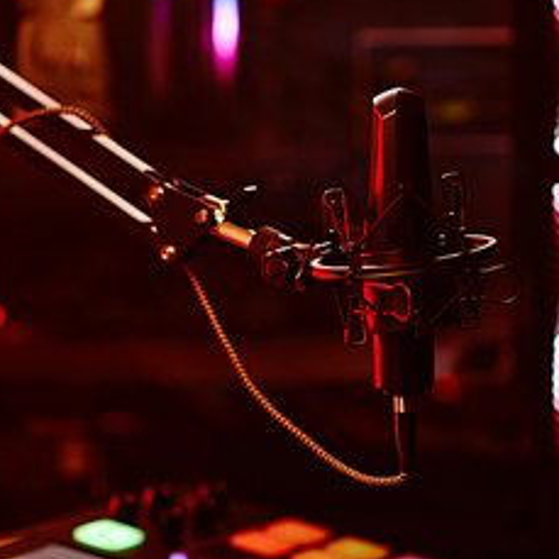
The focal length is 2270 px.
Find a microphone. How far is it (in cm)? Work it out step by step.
Position in the image: (391, 259)
Opposite edges: (382, 93), (406, 474)
Apparent span = √((406 - 382)² + (474 - 93)²) = 382 px
Real span ≈ 19.9 cm
Distance = focal length × real span / apparent span = 2270 × 19.9 / 382 = 118.3 cm
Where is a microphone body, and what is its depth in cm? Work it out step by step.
Position in the image: (401, 247)
Opposite edges: (399, 89), (403, 396)
Apparent span = √((403 - 399)² + (396 - 89)²) = 307 px
Real span ≈ 16.0 cm
Distance = focal length × real span / apparent span = 2270 × 16.0 / 307 = 118.3 cm
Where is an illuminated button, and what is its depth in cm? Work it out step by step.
Position in the image: (108, 535)
Opposite edges: (72, 533), (142, 538)
Apparent span = √((142 - 72)² + (538 - 533)²) = 70 px
Real span ≈ 4.5 cm
Distance = focal length × real span / apparent span = 2270 × 4.5 / 70 = 145.9 cm
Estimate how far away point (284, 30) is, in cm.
170.1
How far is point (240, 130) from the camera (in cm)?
172.6
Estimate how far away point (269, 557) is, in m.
1.438
